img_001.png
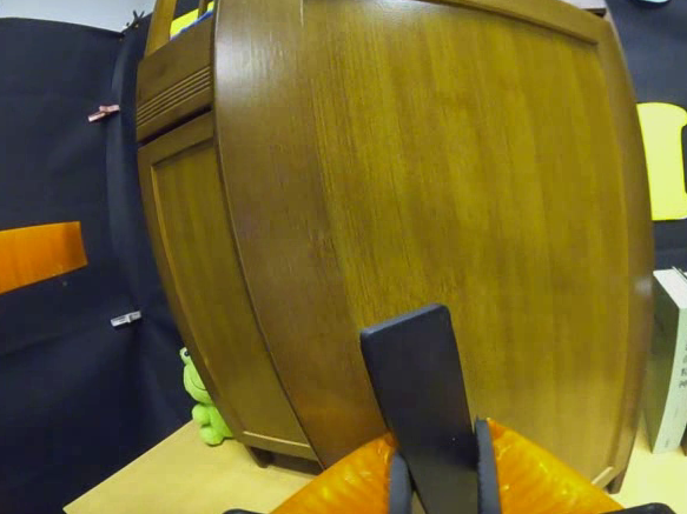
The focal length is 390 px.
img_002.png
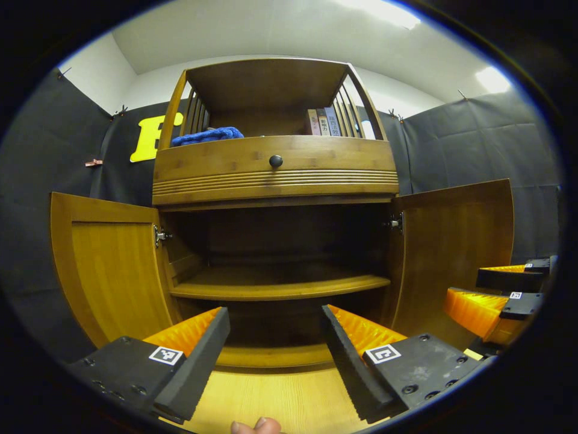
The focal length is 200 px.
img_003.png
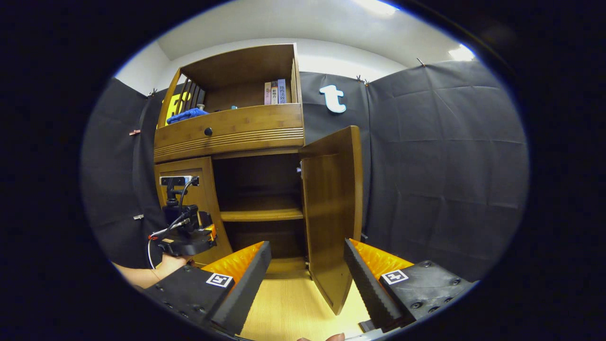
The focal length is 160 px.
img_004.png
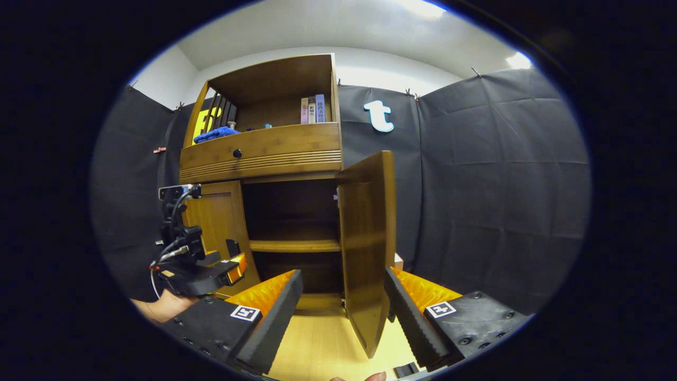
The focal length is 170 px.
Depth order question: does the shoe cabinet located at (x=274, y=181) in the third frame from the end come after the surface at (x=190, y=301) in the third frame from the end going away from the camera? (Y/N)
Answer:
N
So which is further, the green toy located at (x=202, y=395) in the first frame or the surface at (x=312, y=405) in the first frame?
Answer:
the green toy located at (x=202, y=395) in the first frame
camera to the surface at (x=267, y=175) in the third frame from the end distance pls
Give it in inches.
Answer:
around 15.0 inches
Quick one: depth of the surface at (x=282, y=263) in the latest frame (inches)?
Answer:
around 31.6 inches
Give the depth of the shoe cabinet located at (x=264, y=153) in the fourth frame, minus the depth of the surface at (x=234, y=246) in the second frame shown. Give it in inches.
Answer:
-12.8 inches
